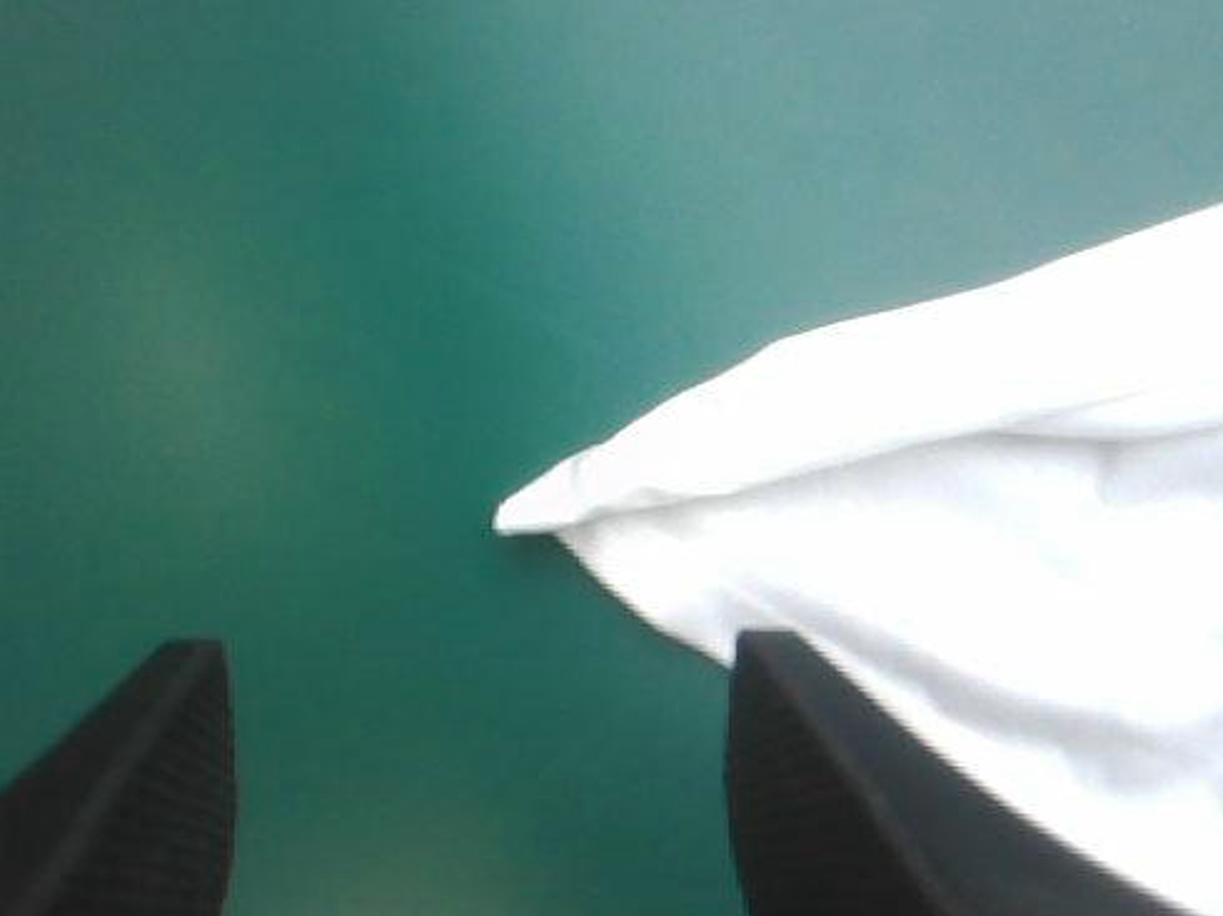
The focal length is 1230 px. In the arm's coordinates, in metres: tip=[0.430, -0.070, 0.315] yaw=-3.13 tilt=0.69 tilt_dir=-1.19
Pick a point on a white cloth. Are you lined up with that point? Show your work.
White cloth: at (997, 495)
Spot straight below the gripper: (725, 729)
Error right in the picture ≈ 0.074 m
Error up in the picture ≈ 0.056 m
Picture right, in the arm's axes = (cos(yaw), sin(yaw)) = (cos(-3.13), sin(-3.13)) = (-1.000, -0.012)
Picture up, in the arm's axes = (-sin(yaw), cos(yaw)) = (0.012, -1.000)
Move = error right × picture right + error up × picture up = 0.074 × (-1.000, -0.012) + 0.056 × (0.012, -1.000) = (-0.073, -0.057) m
Target = tip + move = (0.430, -0.070) + (-0.073, -0.057) = (0.357, -0.127) m
Length of the move = √((-0.073)² + (-0.057)²) = 0.093 m
Lined up (within 0.02 m)? 0.093 ≥ 0.02, so no
